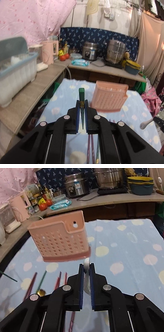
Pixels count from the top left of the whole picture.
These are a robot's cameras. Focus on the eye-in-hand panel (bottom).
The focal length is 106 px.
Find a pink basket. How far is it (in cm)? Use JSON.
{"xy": [59, 239], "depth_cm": 31.8}
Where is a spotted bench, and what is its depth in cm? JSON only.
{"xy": [134, 249], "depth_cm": 33.7}
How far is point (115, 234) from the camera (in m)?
0.430
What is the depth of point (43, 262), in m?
0.382
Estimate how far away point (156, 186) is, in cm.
88.5
